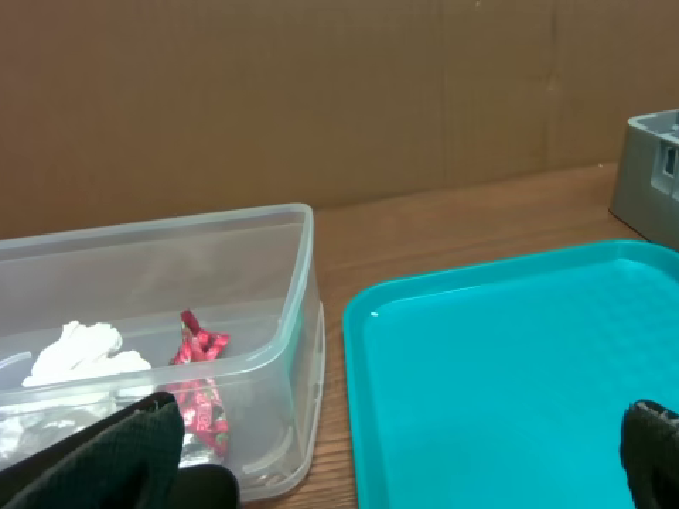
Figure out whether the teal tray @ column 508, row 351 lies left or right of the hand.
right
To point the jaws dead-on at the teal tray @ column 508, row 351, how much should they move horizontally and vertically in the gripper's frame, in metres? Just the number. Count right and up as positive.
[0.079, -0.145]
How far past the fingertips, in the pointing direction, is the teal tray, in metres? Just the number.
0.208
